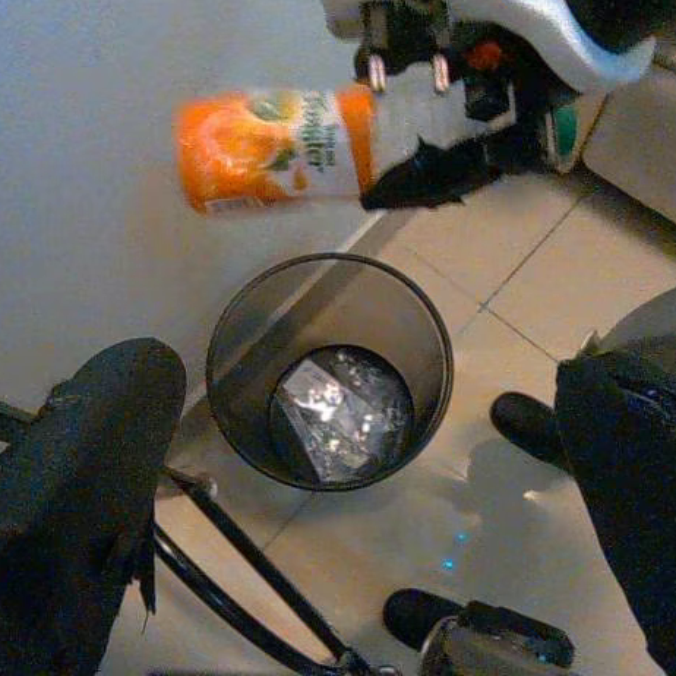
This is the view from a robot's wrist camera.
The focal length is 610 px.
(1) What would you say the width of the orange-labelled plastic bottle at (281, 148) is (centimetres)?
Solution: ~5.0 cm
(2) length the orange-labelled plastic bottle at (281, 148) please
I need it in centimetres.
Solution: ~9.1 cm
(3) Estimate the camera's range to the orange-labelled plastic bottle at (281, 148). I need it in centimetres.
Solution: ~25.9 cm
